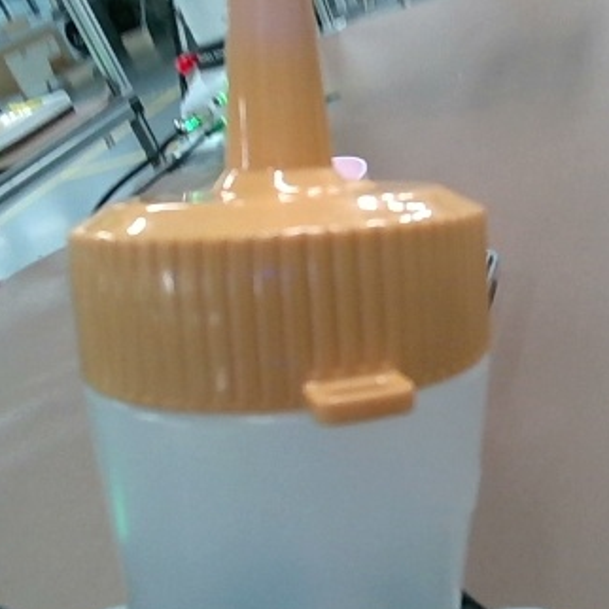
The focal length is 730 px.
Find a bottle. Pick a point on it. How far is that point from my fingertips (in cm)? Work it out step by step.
Where the fingertips would meet: pixel (345, 570), depth ~ 16.4 cm
Bottle: pixel (288, 469), depth ~ 7.8 cm
Forward = object depth - fingertip depth = 7.8 - 16.4 = -8.6 cm
Right of the fingertips ~ 0.0 cm
Down from the fingertips ~ -4.2 cm
Distance = sqrt(forward**2 + right**2 + down**2) = sqrt((-8.6)**2 + 0.0**2 + (-4.2)**2) = 9.6 cm
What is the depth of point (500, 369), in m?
0.45
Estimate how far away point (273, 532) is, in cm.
8.0
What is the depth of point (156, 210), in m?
0.08
